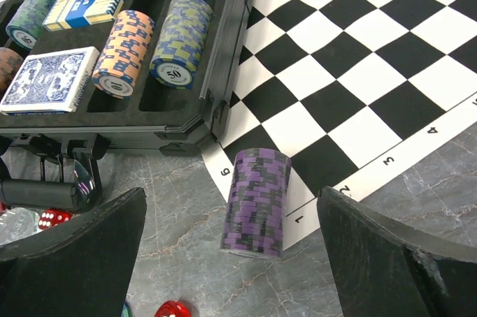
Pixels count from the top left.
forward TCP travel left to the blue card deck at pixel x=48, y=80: 0.145 m
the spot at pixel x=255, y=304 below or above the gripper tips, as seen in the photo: Below
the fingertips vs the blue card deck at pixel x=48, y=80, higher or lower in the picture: Lower
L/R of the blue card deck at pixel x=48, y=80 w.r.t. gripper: Left
